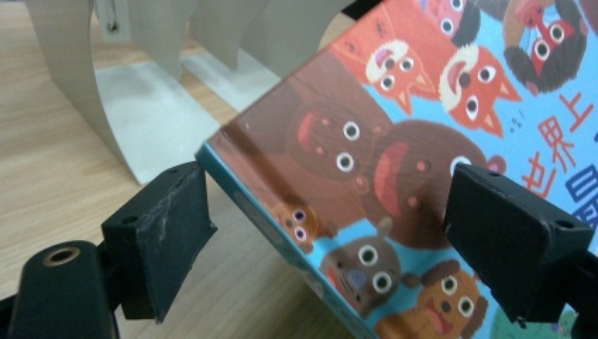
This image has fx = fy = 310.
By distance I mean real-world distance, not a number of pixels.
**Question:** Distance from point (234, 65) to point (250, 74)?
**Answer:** 48 millimeters

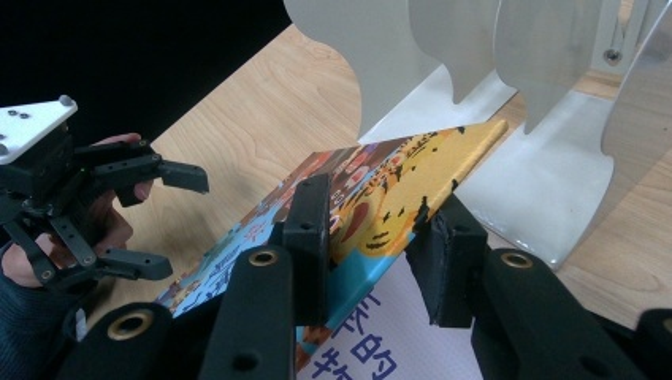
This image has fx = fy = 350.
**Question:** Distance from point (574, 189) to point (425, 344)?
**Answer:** 143 millimeters

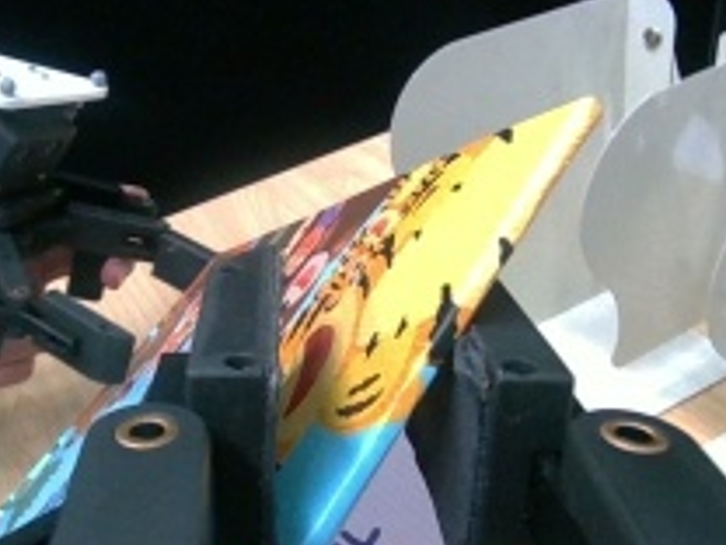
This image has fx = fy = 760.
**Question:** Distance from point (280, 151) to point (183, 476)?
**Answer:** 1256 millimeters

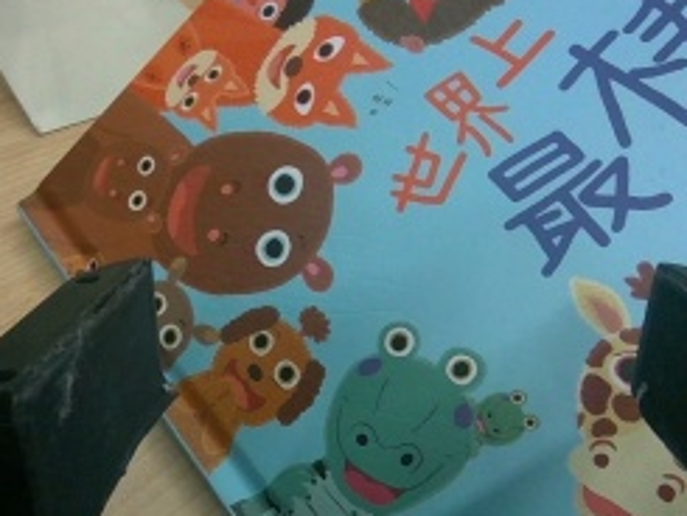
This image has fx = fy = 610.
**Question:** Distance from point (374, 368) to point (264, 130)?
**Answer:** 71 millimeters

